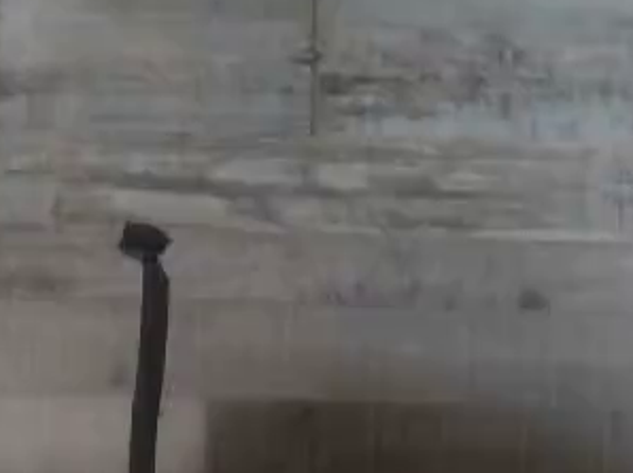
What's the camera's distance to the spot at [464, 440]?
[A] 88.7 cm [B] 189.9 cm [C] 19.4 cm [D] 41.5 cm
A
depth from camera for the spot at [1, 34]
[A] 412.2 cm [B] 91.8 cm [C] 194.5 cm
B
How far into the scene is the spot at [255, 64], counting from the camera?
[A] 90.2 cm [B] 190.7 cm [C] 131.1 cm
A
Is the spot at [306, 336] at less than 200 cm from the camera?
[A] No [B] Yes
B
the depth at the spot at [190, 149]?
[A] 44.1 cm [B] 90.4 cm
B
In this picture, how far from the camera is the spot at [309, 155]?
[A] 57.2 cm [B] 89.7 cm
B
